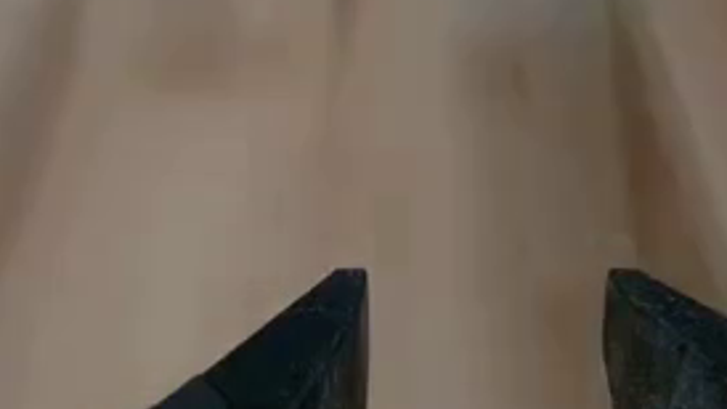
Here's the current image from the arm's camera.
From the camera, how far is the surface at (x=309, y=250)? 34.7 cm
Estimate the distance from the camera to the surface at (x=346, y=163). 37.3 cm
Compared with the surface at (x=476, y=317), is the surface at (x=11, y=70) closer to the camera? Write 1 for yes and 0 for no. 0
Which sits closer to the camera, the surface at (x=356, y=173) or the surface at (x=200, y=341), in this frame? the surface at (x=200, y=341)
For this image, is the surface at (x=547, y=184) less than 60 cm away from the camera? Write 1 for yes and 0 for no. 1
